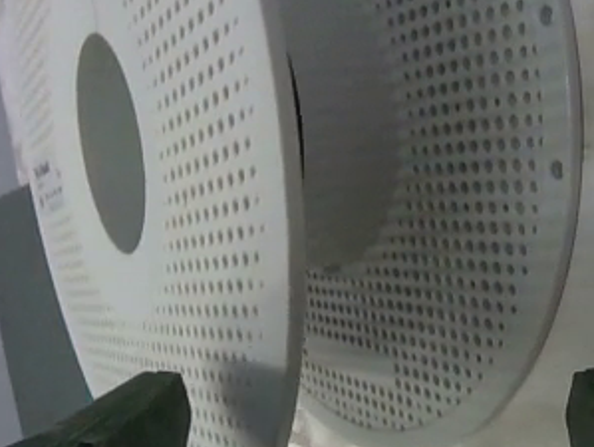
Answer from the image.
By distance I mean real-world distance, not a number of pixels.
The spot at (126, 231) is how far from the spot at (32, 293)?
29.1cm
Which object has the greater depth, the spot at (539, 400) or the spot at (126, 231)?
the spot at (126, 231)
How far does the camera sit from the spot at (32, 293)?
48.1cm
